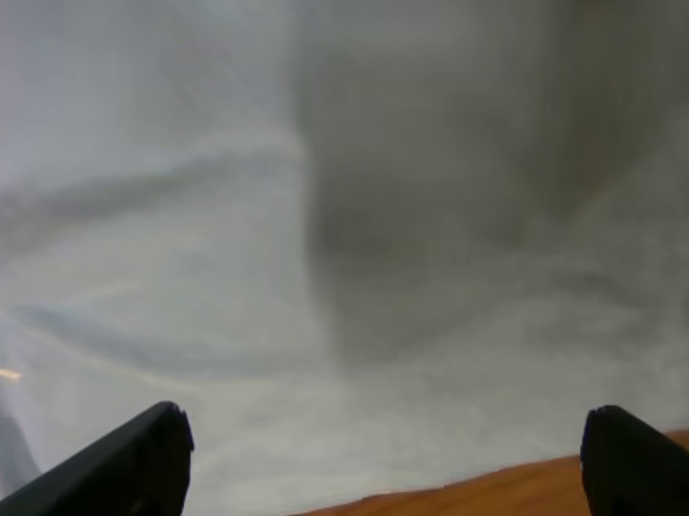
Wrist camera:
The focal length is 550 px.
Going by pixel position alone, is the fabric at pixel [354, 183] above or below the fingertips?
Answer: Above
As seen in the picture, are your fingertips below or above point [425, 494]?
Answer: Above
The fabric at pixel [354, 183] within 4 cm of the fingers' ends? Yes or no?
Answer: No
